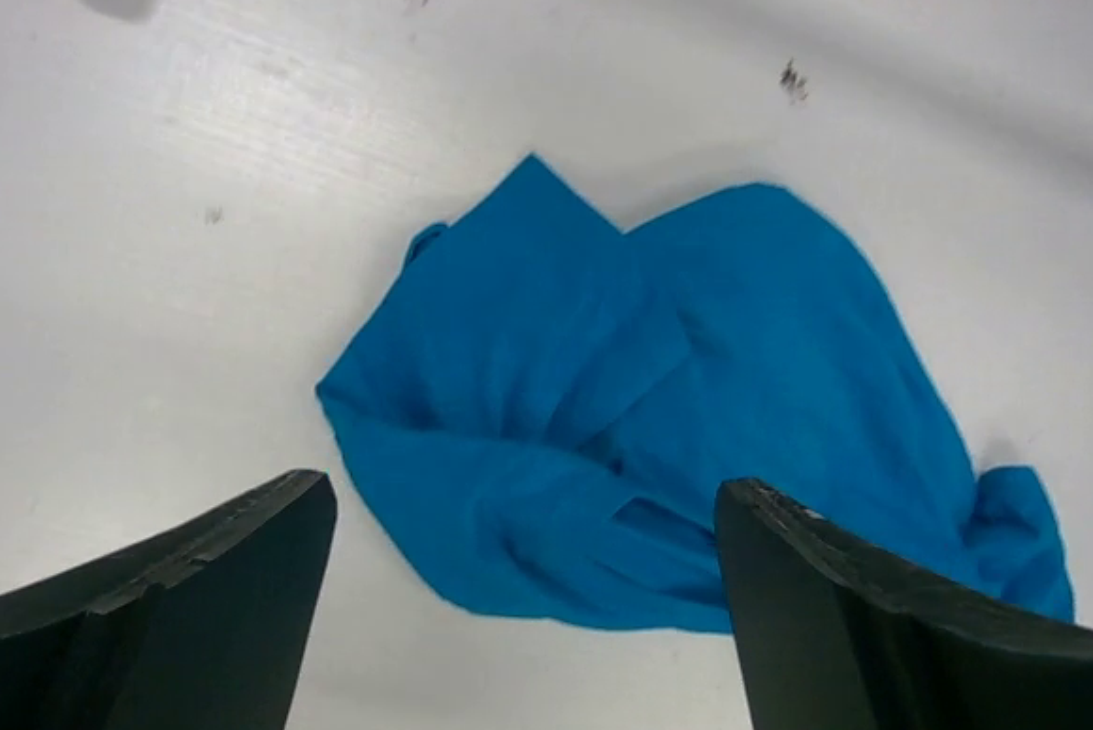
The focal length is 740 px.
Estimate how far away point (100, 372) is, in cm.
31.6
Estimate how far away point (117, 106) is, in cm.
30.6
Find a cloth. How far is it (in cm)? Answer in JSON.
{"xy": [549, 397], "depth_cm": 33.7}
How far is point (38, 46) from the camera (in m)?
0.30
